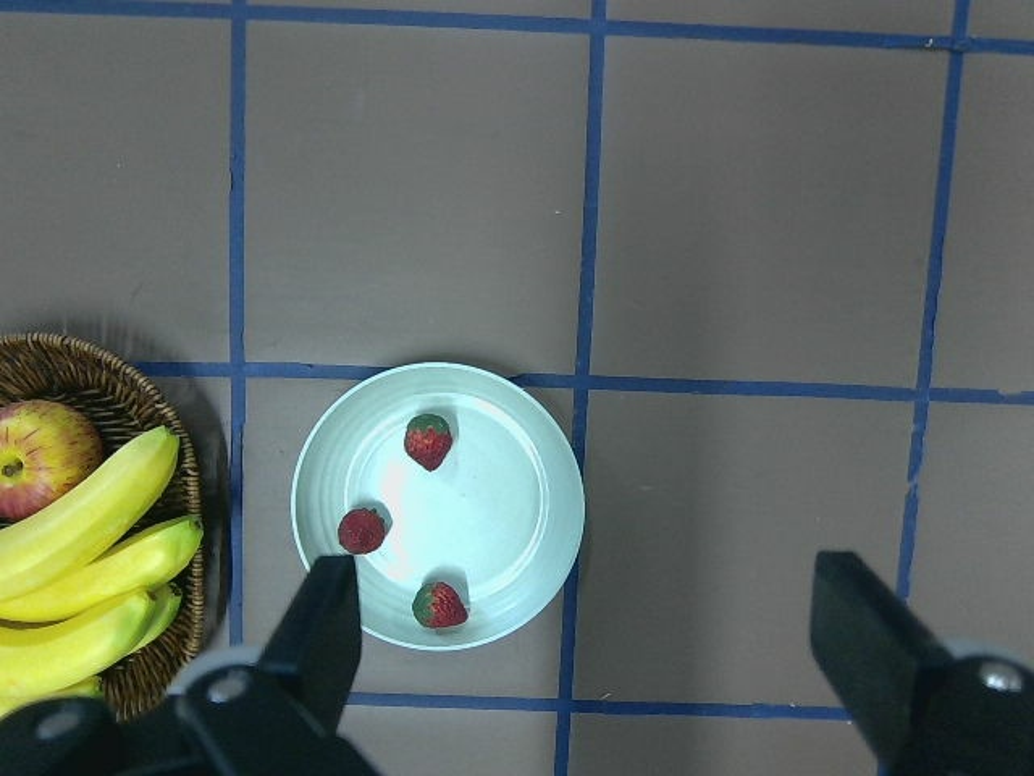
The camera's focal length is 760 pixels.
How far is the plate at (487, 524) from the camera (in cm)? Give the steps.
Physical size: about 19.6 cm
Edge pixels: (341, 397), (538, 610)
Size in the image = sqrt((538 - 341)^2 + (610 - 397)^2) = 290 px
Depth = focal length * physical size / size in the image = 760 * 19.6 / 290 = 51.4 cm
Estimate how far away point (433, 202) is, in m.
0.51
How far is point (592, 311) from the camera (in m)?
0.52
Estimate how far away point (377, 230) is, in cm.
50.8
